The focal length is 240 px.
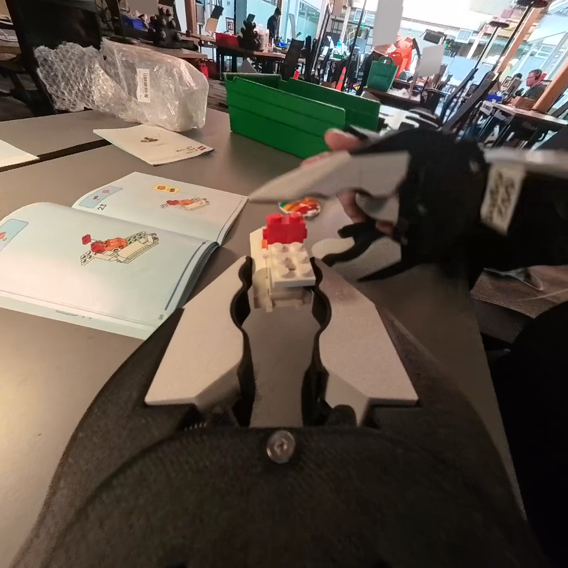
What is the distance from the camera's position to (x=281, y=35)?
4.93 m

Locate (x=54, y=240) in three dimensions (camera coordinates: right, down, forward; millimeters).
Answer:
(-194, -37, 201)

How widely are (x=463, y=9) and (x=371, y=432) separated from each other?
7.12 metres

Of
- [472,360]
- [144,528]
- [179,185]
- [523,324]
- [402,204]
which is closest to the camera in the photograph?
[144,528]

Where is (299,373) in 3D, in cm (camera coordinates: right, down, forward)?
(1.1, 6.7, 17.8)

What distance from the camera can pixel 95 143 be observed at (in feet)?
1.30

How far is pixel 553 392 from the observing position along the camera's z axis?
191 millimetres

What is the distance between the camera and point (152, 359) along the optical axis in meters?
0.07

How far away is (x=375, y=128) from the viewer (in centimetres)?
56.7

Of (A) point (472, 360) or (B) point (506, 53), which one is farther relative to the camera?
(B) point (506, 53)

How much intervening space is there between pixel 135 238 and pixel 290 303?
18.0 cm

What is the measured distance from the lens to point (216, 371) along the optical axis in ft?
0.23

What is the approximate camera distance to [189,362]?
7.2cm

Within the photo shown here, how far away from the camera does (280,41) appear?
15.338ft

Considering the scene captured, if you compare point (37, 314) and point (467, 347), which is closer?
point (37, 314)

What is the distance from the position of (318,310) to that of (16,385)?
187 millimetres

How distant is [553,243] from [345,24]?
6.78 metres
